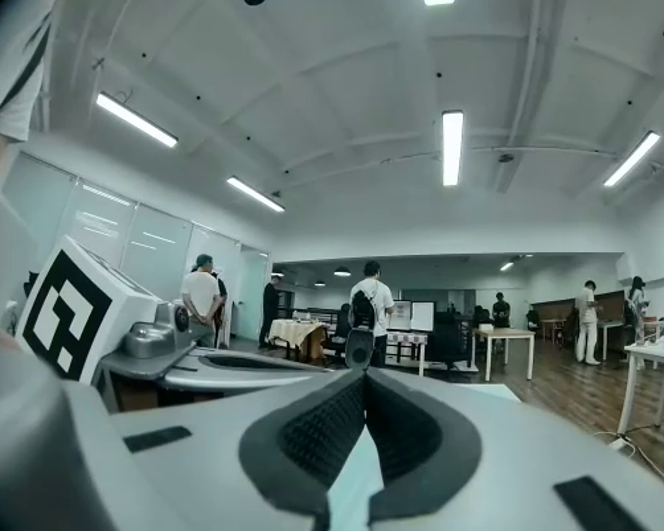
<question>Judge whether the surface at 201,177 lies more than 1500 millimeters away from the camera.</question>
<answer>Yes</answer>
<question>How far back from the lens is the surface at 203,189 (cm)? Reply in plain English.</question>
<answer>The depth of the surface at 203,189 is 366.6 centimeters.</answer>
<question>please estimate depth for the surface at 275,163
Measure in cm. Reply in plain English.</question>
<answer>From the viewpoint of this photo, the surface at 275,163 is 371.8 centimeters away.</answer>
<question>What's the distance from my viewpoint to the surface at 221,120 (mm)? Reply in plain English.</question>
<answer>The depth of the surface at 221,120 is 2665 millimeters.</answer>
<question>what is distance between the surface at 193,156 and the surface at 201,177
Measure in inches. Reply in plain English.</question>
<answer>Straight-line distance, the surface at 193,156 to the surface at 201,177: 17.6 inches.</answer>
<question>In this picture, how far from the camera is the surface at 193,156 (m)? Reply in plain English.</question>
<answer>From where the picture was taken, the surface at 193,156 is about 3.315 meters away.</answer>
